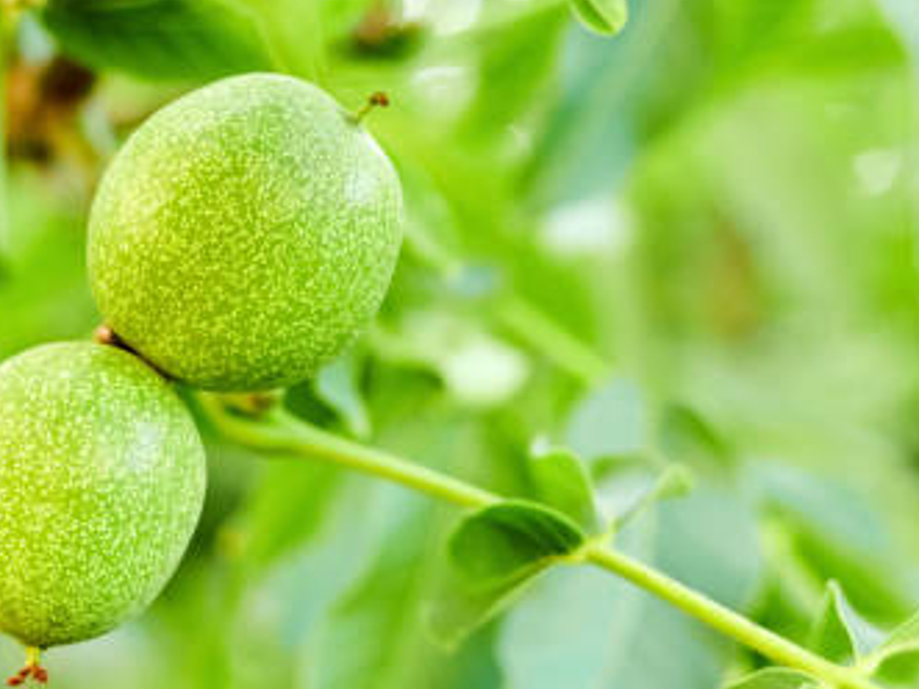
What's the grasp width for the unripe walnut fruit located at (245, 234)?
1.8 inches

